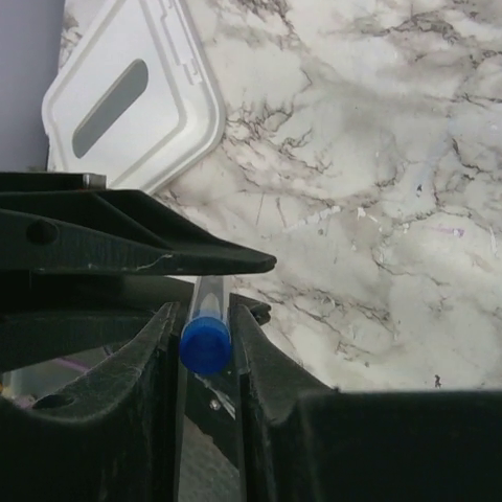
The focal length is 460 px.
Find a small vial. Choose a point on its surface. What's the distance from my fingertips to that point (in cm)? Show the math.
Where the fingertips would meet: at (208, 311), depth ≈ 14.9 cm
Small vial: at (204, 345), depth ≈ 11.2 cm
Ahead = object depth - fingertip depth = 11.2 - 14.9 = -3.7 cm
Right of the fingertips ≈ 0.0 cm
Down from the fingertips ≈ 0.4 cm
Distance = √(ahead² + right² + down²) = √((-3.7)² + 0.0² + 0.4²) = 3.7 cm
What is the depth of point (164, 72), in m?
0.445
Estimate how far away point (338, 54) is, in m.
0.334
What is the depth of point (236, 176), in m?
0.420
